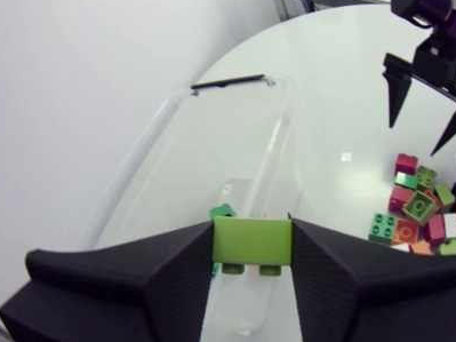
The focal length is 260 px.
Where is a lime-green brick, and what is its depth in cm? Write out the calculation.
Location: (253, 240)
Opposite edges: (251, 263), (253, 218)
Apparent size = sqrt((253 - 251)^2 + (263 - 218)^2) = 45 px
Physical size: about 1.7 cm
Depth = focal length * physical size / apparent size = 260 * 1.7 / 45 = 9.8 cm
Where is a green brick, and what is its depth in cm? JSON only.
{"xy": [420, 206], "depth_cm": 26.4}
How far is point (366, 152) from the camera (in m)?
0.389
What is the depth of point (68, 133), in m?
0.429
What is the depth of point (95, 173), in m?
0.489
